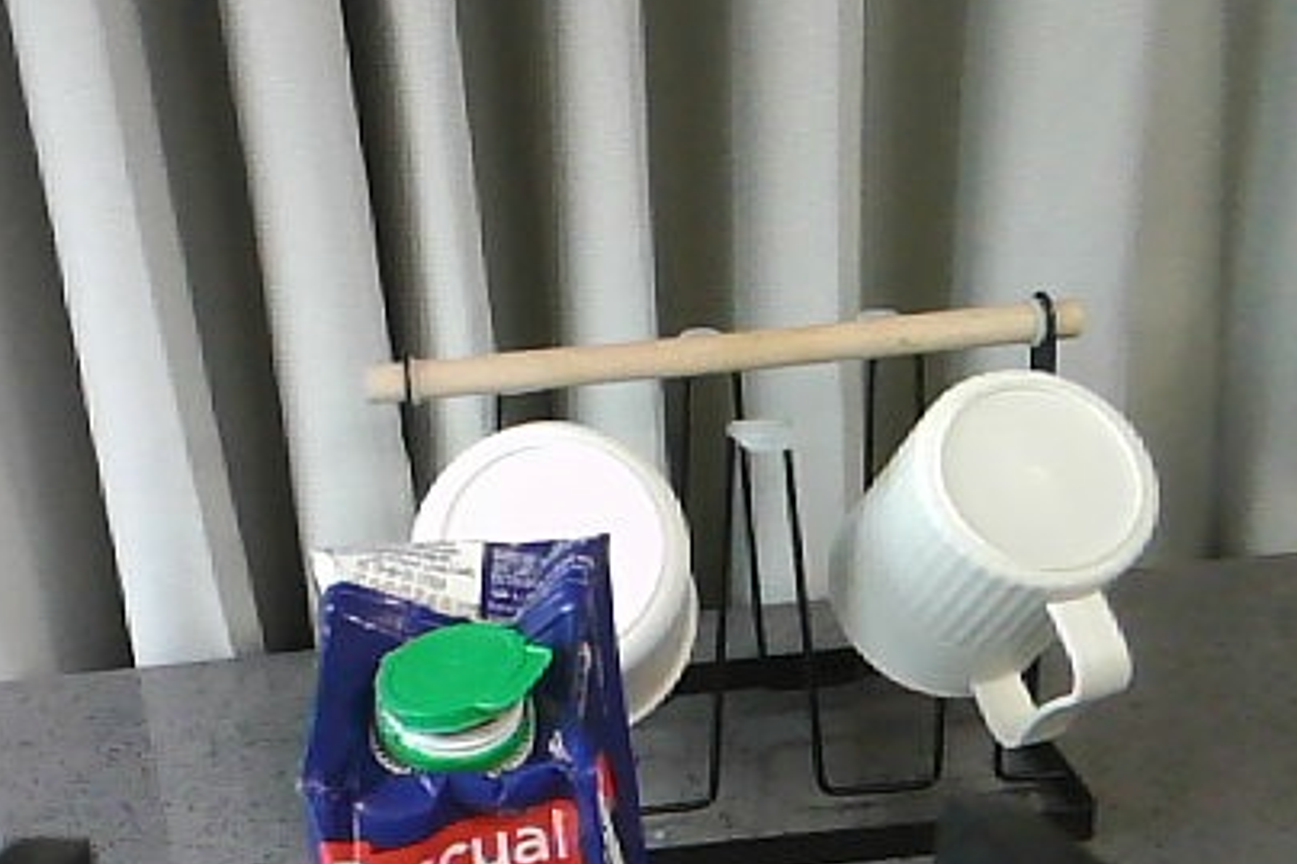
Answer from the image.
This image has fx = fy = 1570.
Input: Is the breadth of the cup at <977, 557> smaller than 20 centimetres? Return a boolean.
Output: True
